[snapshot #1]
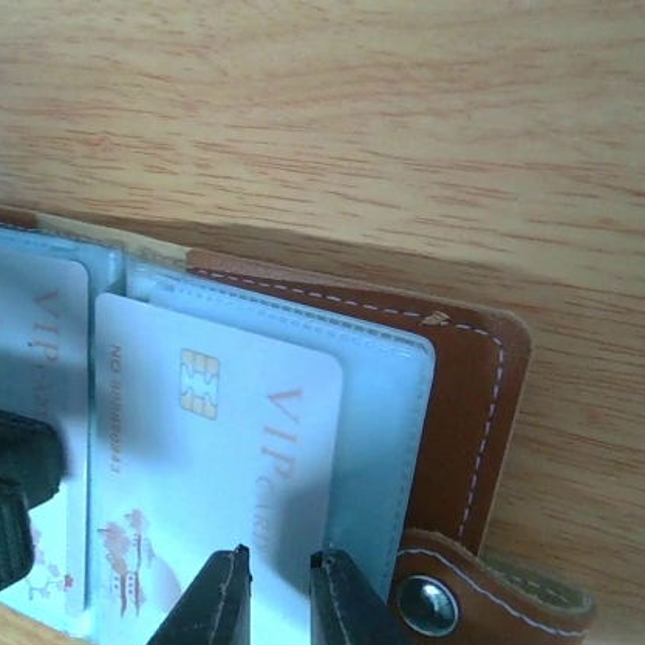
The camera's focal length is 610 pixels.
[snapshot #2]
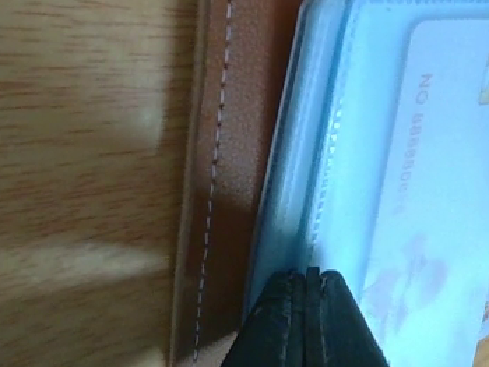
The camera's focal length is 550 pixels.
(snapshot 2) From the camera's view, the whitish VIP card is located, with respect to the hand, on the right.
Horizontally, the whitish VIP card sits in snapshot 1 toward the left.
